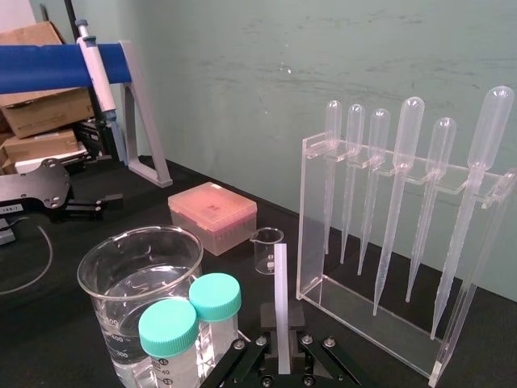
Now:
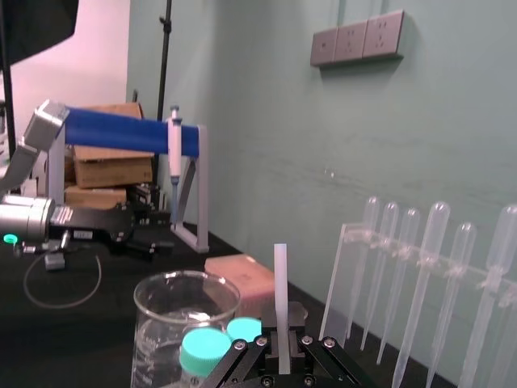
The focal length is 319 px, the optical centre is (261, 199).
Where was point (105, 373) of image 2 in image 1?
[85, 344]
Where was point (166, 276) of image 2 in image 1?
[115, 239]
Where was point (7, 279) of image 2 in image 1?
out of view
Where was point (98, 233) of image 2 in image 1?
[29, 203]
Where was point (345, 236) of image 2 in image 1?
[307, 152]
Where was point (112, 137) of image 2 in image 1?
[13, 76]
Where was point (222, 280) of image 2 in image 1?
[179, 230]
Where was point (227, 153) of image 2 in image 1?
[170, 67]
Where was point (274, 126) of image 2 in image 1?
[214, 24]
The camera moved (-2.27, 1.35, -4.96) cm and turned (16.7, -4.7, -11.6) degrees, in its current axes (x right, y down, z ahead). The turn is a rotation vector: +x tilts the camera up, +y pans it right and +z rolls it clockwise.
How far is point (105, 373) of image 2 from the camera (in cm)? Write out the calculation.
Match in image 1: (85, 344)
Lens distortion: small
With the camera's turn undone = (85, 344) rotated by (-16.7, 4.7, 11.6) degrees = (52, 420)
Shift in x = 52 - 105 = -53 px
Pixels from centre = 52 - 261 = -209 px
Depth = (focal length * move right - pixels from centre * move ahead) / shift = (319 * (-2.27) - (-209) * (-4.96)) / (-53) = (-724.13 - 1036.64) / (-53) = -1760.77 / (-53) = 33.2 cm
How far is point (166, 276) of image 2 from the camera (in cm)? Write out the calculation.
Match in image 1: (115, 239)
Lens distortion: small
With the camera's turn undone = (115, 239) rotated by (-16.7, 4.7, 11.6) degrees = (122, 306)
Shift in x = 122 - 166 = -44 px
Pixels from centre = 122 - 261 = -139 px
Depth = (focal length * move right - pixels from centre * move ahead) / shift = (319 * (-2.27) - (-139) * (-4.96)) / (-44) = (-724.13 - 689.44) / (-44) = -1413.57 / (-44) = 32.1 cm
